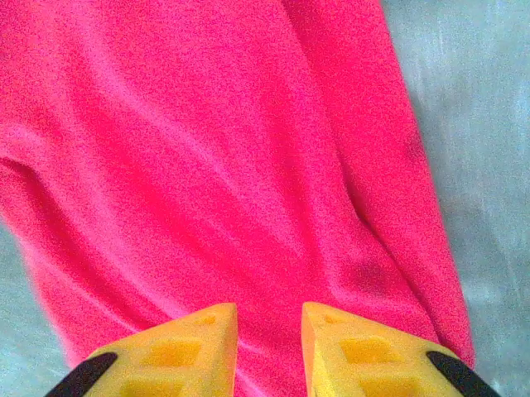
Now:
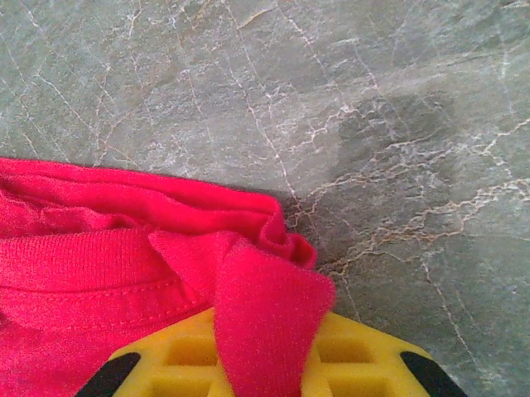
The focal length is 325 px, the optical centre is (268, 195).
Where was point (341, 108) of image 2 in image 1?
out of view
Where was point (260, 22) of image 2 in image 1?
out of view
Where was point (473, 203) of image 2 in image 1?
out of view
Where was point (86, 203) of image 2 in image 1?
out of view
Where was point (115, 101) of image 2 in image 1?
out of view
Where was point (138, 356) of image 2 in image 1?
on the gripper
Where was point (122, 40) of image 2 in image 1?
out of view
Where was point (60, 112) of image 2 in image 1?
out of view
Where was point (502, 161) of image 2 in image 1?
out of view
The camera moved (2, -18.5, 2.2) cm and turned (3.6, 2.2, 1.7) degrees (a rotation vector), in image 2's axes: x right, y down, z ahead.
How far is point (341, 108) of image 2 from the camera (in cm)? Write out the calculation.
Match in image 1: out of view, so can't triangulate
Depth by eye ≈ 8.4 cm
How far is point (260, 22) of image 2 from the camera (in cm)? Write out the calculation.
Match in image 1: out of view, so can't triangulate
Depth by eye ≈ 8.7 cm
